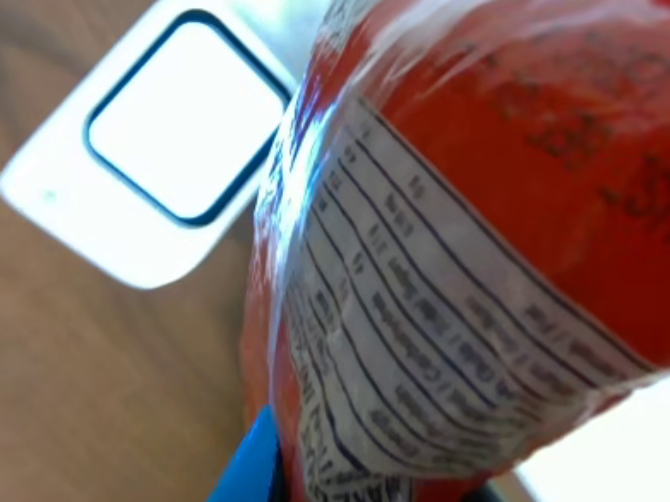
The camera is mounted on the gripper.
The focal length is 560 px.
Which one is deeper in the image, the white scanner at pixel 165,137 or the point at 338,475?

The white scanner at pixel 165,137

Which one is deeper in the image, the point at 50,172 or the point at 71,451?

The point at 71,451

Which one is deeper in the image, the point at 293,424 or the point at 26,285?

The point at 26,285

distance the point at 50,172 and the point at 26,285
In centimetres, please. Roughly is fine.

8 cm

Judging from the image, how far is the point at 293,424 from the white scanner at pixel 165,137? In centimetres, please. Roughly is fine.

21 cm

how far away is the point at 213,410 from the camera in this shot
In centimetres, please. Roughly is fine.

33 cm

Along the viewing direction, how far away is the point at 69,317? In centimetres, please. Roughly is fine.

29 cm

